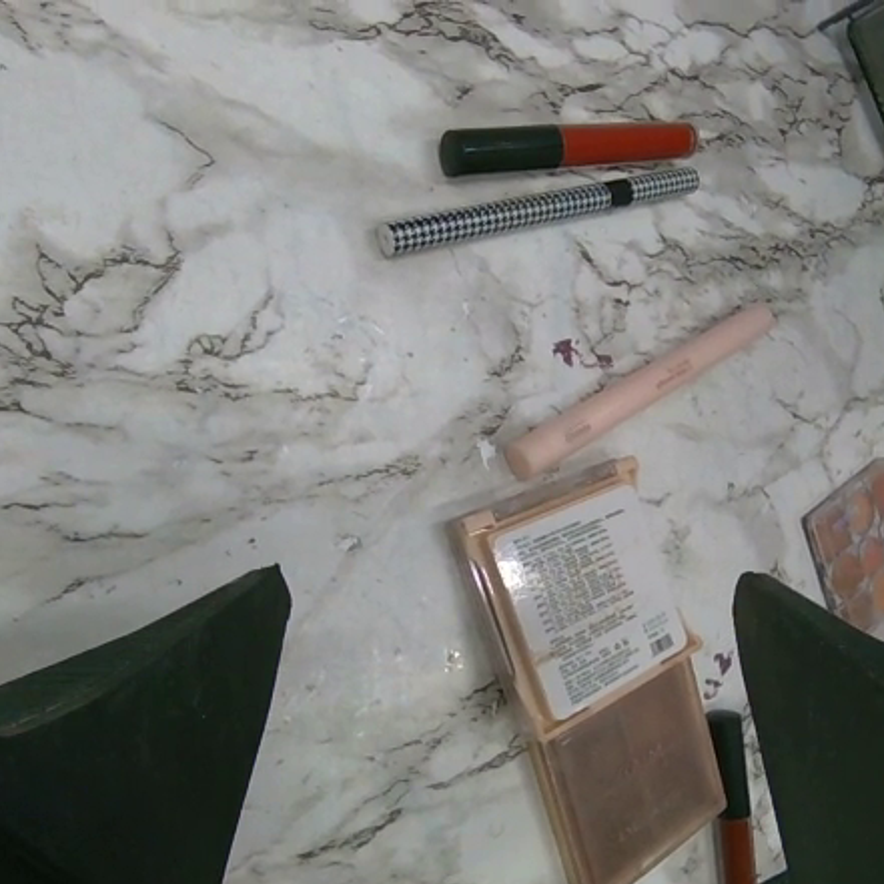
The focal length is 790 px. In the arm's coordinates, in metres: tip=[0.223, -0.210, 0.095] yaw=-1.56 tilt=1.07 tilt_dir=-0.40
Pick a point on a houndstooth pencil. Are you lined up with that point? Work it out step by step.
Houndstooth pencil: pixel (442, 229)
Where the gripper would land if lowered vertically: (340, 572)
Gap right in the picture ~ 0.025 m
Gap up in the picture ~ 0.099 m
Picture right, in the arm's axes = (cos(yaw), sin(yaw)) = (cos(-1.56), sin(-1.56)) = (0.011, -1.000)
Picture up, in the arm's axes = (-sin(yaw), cos(yaw)) = (1.000, 0.011)
Move = gap right * picture right + gap up * picture up = 0.025 * (0.011, -1.000) + 0.099 * (1.000, 0.011) = (0.099, -0.024) m
Target = tip + move = (0.223, -0.210) + (0.099, -0.024) = (0.322, -0.234) m
Length of the move = sqrt(0.099**2 + (-0.024)**2) = 0.102 m
Lined up (within 0.02 m)? 0.102 >= 0.02, so no
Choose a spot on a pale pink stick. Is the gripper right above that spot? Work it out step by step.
Pale pink stick: pixel (530, 456)
Where the gripper would land if lowered vertically: (340, 572)
Gap right in the picture ~ 0.055 m
Gap up in the picture ~ 0.034 m
Picture right, in the arm's axes = (cos(yaw), sin(yaw)) = (cos(-1.56), sin(-1.56)) = (0.011, -1.000)
Picture up, in the arm's axes = (-sin(yaw), cos(yaw)) = (1.000, 0.011)
Move = gap right * picture right + gap up * picture up = 0.055 * (0.011, -1.000) + 0.034 * (1.000, 0.011) = (0.035, -0.055) m
Target = tip + move = (0.223, -0.210) + (0.035, -0.055) = (0.258, -0.265) m
Length of the move = sqrt(0.035**2 + (-0.055)**2) = 0.065 m
Lined up (within 0.02 m)? 0.065 >= 0.02, so no
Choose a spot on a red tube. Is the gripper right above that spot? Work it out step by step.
Red tube: pixel (592, 145)
Where the gripper would land if lowered vertically: (340, 572)
Gap right in the picture ~ 0.076 m
Gap up in the picture ~ 0.137 m
Picture right, in the arm's axes = (cos(yaw), sin(yaw)) = (cos(-1.56), sin(-1.56)) = (0.011, -1.000)
Picture up, in the arm's axes = (-sin(yaw), cos(yaw)) = (1.000, 0.011)
Move = gap right * picture right + gap up * picture up = 0.076 * (0.011, -1.000) + 0.137 * (1.000, 0.011) = (0.138, -0.074) m
Target = tip + move = (0.223, -0.210) + (0.138, -0.074) = (0.361, -0.284) m
Length of the move = sqrt(0.138**2 + (-0.074)**2) = 0.157 m
Lined up (within 0.02 m)? 0.157 >= 0.02, so no
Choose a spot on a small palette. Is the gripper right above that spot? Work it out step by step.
Small palette: pixel (864, 532)
Where the gripper would land if lowered vertically: (340, 572)
Gap right in the picture ~ 0.237 m
Gap up in the picture ~ 0.011 m
Picture right, in the arm's axes = (cos(yaw), sin(yaw)) = (cos(-1.56), sin(-1.56)) = (0.011, -1.000)
Picture up, in the arm's axes = (-sin(yaw), cos(yaw)) = (1.000, 0.011)
Move = gap right * picture right + gap up * picture up = 0.237 * (0.011, -1.000) + 0.011 * (1.000, 0.011) = (0.014, -0.237) m
Target = tip + move = (0.223, -0.210) + (0.014, -0.237) = (0.237, -0.447) m
Length of the move = sqrt(0.014**2 + (-0.237)**2) = 0.237 m
Lined up (within 0.02 m)? 0.237 >= 0.02, so no
